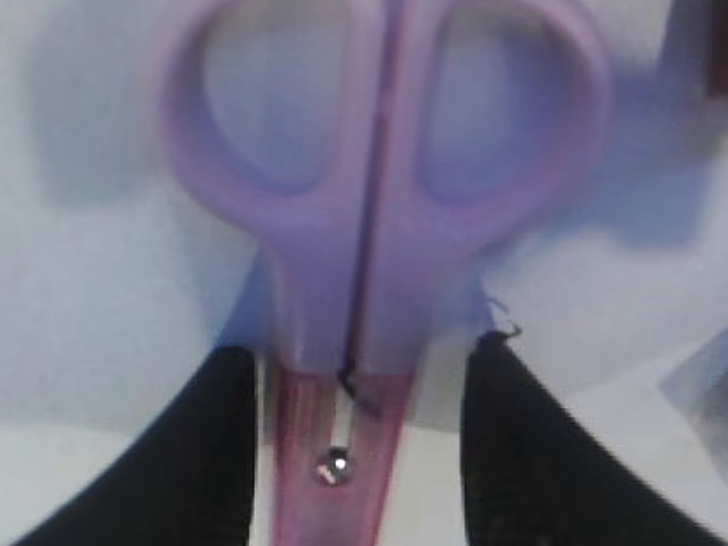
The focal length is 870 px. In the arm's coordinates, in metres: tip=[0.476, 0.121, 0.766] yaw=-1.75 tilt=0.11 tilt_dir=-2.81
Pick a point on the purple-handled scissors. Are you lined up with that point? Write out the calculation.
Purple-handled scissors: pixel (363, 248)
Going straight down, the gripper lands at: (358, 405)
Error right in the picture ≈ 0.000 m
Error up in the picture ≈ 0.026 m
Picture right, in the arm's axes = (cos(yaw), sin(yaw)) = (cos(-1.75), sin(-1.75)) = (-0.178, -0.984)
Picture up, in the arm's axes = (-sin(yaw), cos(yaw)) = (0.984, -0.178)
Move = error right * picture right + error up * picture up = 0.000 * (-0.178, -0.984) + 0.026 * (0.984, -0.178) = (0.026, -0.005) m
Target = tip + move = (0.476, 0.121) + (0.026, -0.005) = (0.502, 0.116) m
Distance to move = sqrt(0.026^2 + (-0.005)^2) = 0.026 m
Lined up (within 0.02 m)? 0.026 >= 0.02, so no
